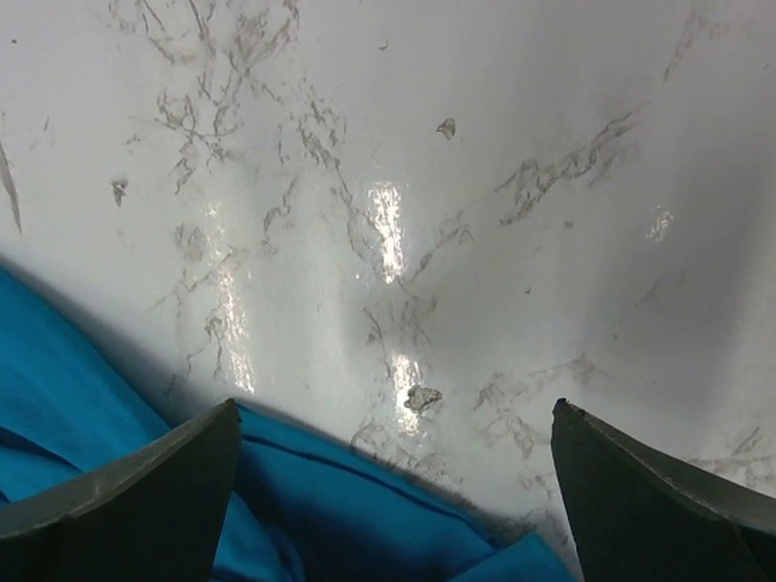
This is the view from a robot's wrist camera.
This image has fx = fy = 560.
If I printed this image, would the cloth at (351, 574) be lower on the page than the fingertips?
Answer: Yes
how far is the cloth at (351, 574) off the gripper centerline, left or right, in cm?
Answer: Left: 1.5 centimeters
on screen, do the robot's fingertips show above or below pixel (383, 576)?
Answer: Above
